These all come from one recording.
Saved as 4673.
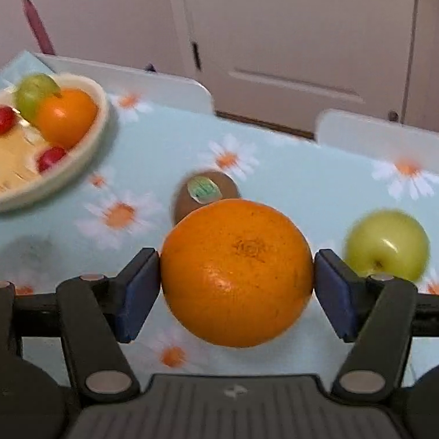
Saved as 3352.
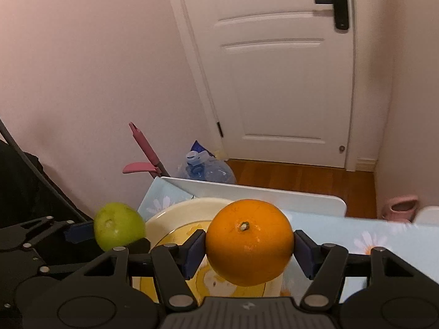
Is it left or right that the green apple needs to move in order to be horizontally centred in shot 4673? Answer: left
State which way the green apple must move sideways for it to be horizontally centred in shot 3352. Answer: right
